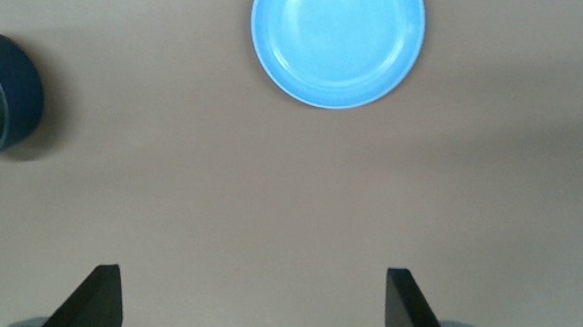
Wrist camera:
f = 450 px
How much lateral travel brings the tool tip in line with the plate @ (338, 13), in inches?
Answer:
right 2.9 in
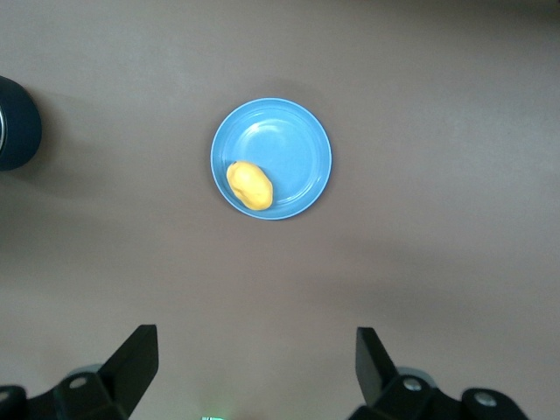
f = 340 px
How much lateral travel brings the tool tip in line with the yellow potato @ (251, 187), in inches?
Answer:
left 1.3 in
